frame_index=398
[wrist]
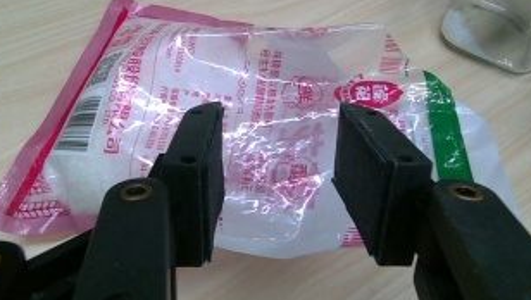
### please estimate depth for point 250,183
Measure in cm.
Approximately 16.3 centimetres.

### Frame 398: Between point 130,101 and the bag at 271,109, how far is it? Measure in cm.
Approximately 6.8 centimetres.

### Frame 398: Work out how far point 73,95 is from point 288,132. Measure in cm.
Approximately 12.2 centimetres.

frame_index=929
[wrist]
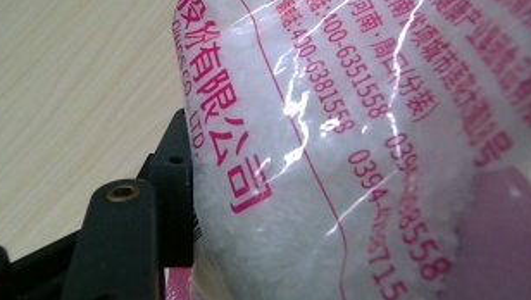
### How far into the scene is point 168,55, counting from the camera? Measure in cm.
Approximately 23.7 centimetres.

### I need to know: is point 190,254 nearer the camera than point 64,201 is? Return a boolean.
True

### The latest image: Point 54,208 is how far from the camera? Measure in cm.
Approximately 21.4 centimetres.

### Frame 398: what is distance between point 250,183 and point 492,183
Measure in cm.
Approximately 9.3 centimetres.

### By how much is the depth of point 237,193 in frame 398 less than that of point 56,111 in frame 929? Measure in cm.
8.8 centimetres.

